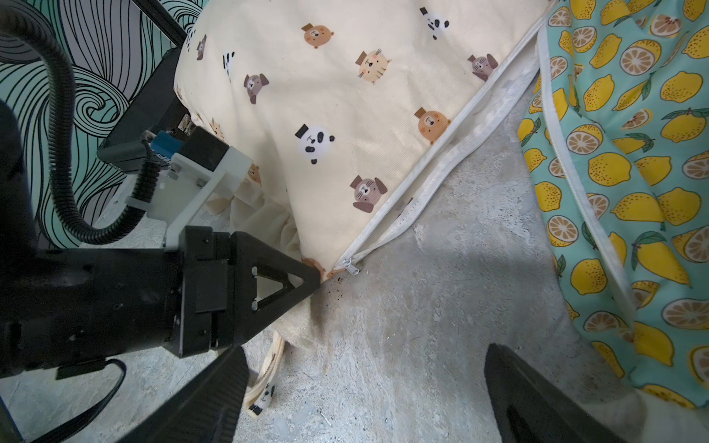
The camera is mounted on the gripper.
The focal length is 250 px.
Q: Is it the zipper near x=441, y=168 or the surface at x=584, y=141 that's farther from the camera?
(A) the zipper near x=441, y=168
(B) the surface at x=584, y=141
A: (A)
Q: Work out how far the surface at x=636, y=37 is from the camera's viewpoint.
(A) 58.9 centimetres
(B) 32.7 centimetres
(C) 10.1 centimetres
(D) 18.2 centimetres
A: (D)
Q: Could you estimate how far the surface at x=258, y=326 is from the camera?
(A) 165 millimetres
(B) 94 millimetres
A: (A)
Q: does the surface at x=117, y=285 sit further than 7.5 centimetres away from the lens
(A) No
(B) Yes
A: (B)
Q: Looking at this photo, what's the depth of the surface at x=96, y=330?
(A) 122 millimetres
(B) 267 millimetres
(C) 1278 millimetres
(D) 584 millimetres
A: (A)
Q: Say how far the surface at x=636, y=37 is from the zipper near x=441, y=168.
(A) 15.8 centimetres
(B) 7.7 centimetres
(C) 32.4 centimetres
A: (A)
